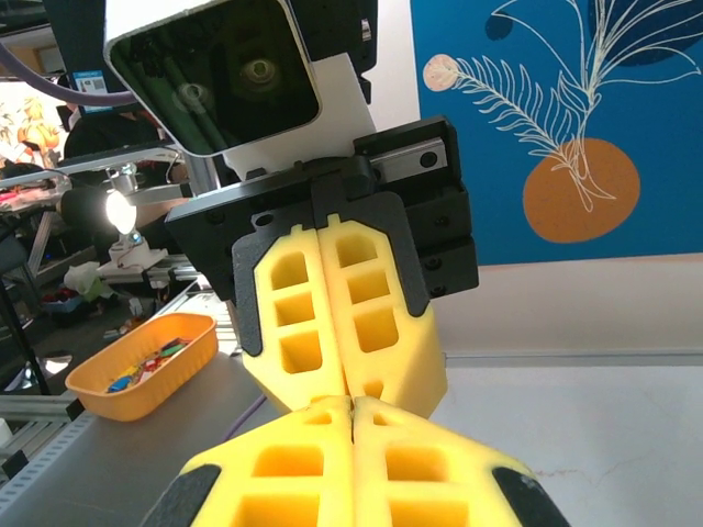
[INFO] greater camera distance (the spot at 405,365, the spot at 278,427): The spot at 405,365
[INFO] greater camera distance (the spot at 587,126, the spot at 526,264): The spot at 526,264
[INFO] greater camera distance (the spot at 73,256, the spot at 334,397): The spot at 73,256
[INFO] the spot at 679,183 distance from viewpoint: 24.1 inches
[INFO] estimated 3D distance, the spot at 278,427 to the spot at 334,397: 0.7 inches
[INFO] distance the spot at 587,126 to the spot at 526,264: 8.7 inches
